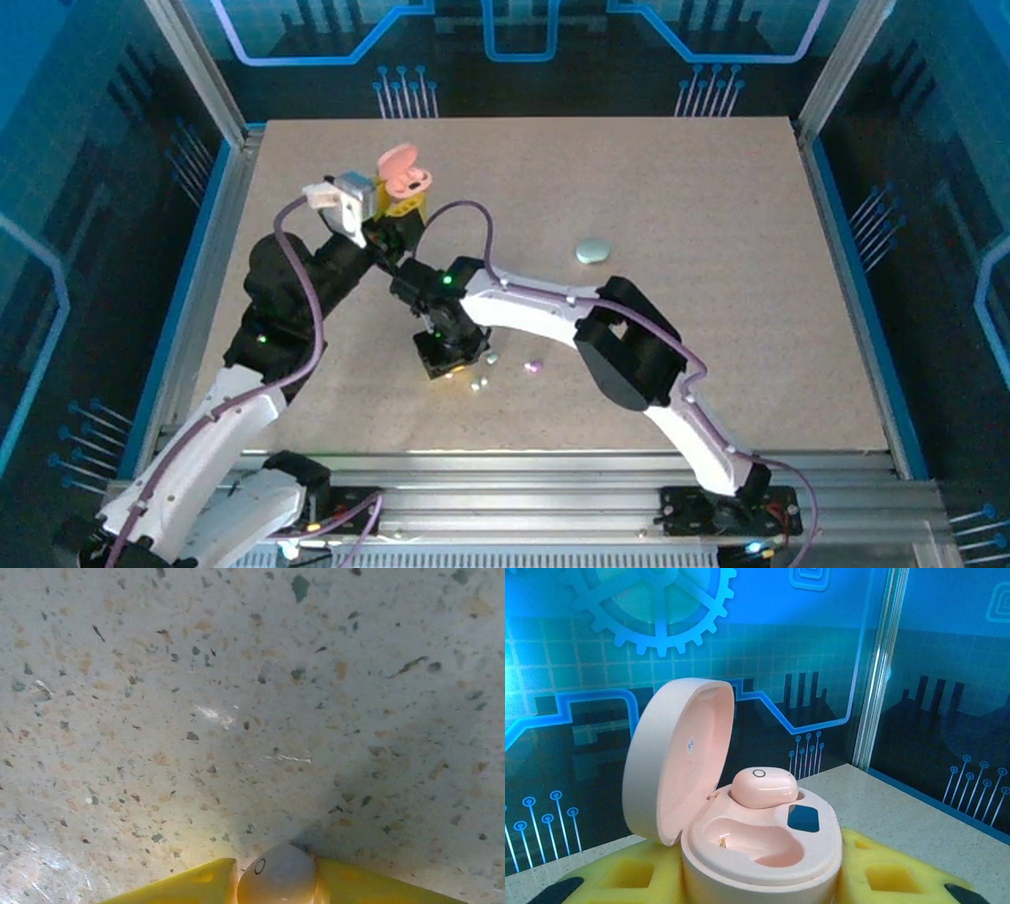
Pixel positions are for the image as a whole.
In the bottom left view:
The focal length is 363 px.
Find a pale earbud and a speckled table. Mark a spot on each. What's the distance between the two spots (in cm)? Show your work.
Pale earbud: pixel (273, 879), depth: about 8.1 cm
Speckled table: pixel (251, 656), depth: about 7.3 cm
Gap in the image plane: about 4.9 cm
Depth gap = 8.1 - 7.3 = 0.8 cm
Total distance = sqrt(gap in the image plane^2 + depth gap^2) = sqrt(4.9^2 + 0.8^2) = 5.0 cm
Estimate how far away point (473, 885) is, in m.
0.083
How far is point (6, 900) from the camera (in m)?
0.133
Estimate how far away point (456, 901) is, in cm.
6.6
